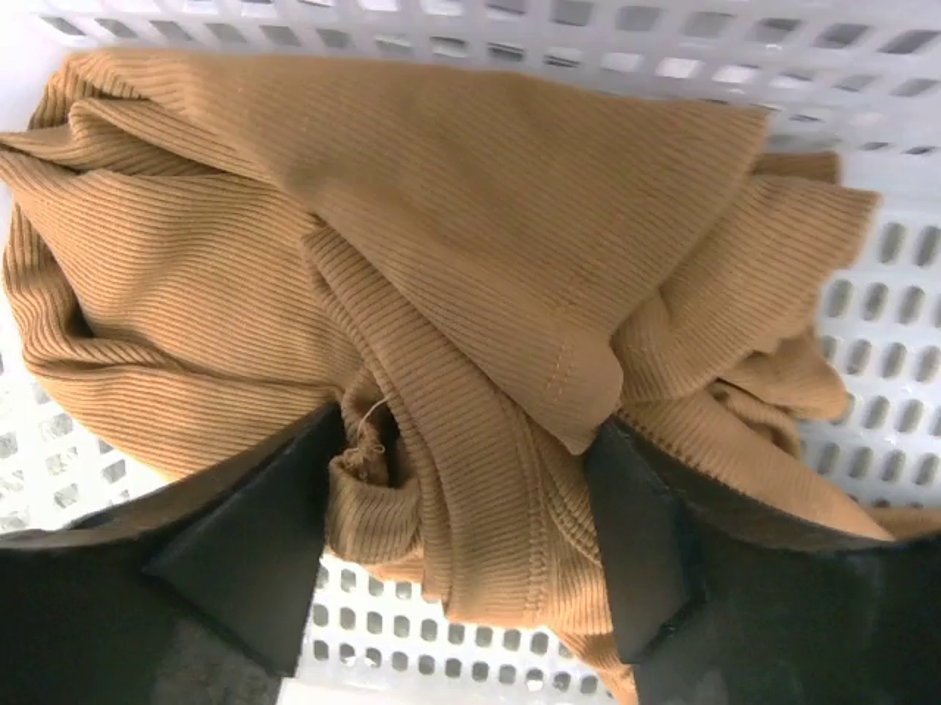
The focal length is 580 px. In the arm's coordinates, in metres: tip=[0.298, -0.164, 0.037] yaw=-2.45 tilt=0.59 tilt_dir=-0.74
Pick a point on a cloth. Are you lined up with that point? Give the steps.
Cloth: at (497, 263)
Going straight down, the gripper lands at: (461, 421)
Gap right in the picture ≈ 0.011 m
Gap up in the picture ≈ 0.044 m
Picture right, in the arm's axes = (cos(yaw), sin(yaw)) = (cos(-2.45), sin(-2.45)) = (-0.770, -0.638)
Picture up, in the arm's axes = (-sin(yaw), cos(yaw)) = (0.638, -0.770)
Move = gap right × picture right + gap up × picture up = 0.011 × (-0.770, -0.638) + 0.044 × (0.638, -0.770) = (0.020, -0.041) m
Target = tip + move = (0.298, -0.164) + (0.020, -0.041) = (0.318, -0.205) m
Distance to move = √(0.020² + (-0.041)²) = 0.046 m
Lined up (within 0.02 m)? 0.046 ≥ 0.02, so no
